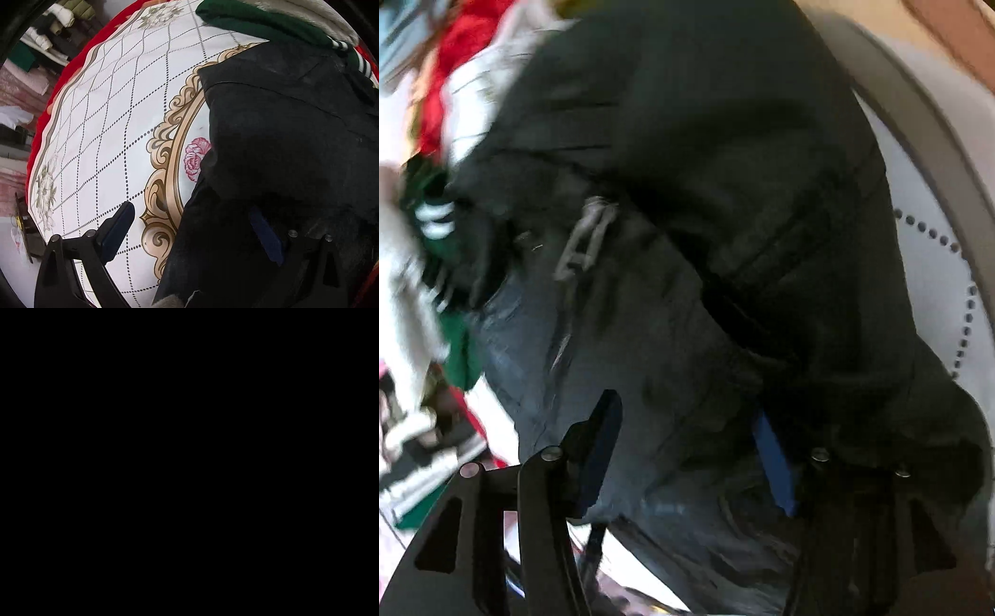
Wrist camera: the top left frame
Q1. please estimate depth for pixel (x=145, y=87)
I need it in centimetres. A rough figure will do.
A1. 18 cm

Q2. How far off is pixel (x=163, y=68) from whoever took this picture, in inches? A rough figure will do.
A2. 7 in

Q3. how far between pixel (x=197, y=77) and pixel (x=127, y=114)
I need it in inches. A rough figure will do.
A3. 4 in

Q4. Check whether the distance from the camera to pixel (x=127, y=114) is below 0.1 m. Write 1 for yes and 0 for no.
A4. 0

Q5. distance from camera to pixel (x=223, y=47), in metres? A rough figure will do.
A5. 0.17 m

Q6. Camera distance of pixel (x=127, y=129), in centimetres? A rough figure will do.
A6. 17 cm

